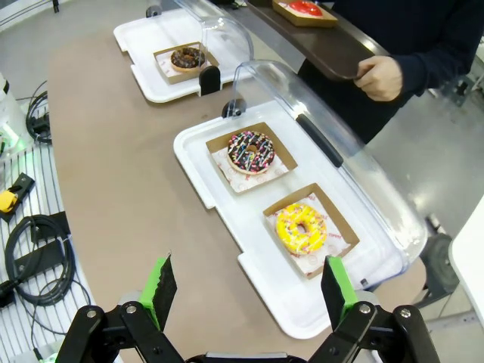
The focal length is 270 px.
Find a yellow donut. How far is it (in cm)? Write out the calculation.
Position in the image: (296, 215)
Opposite edges: (290, 205), (313, 251)
Size in the image = √((313 − 290)² + (251 − 205)²) = 51 px
Actual size ≈ 9.1 cm
Distance = focal length × actual size / size in the image = 270 × 9.1 / 51 = 48.2 cm
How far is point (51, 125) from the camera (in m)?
0.550
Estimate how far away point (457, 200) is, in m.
1.744
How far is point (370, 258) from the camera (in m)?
0.471
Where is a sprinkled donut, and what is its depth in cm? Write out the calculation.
Position in the image: (251, 153)
Opposite edges: (228, 152), (274, 152)
Size in the image = 274 − 228 = 46 px
Actual size ≈ 9.1 cm
Distance = focal length × actual size / size in the image = 270 × 9.1 / 46 = 53.4 cm
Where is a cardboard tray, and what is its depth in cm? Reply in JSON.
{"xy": [349, 234], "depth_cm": 47.9}
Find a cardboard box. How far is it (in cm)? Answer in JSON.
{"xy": [327, 20], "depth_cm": 58.9}
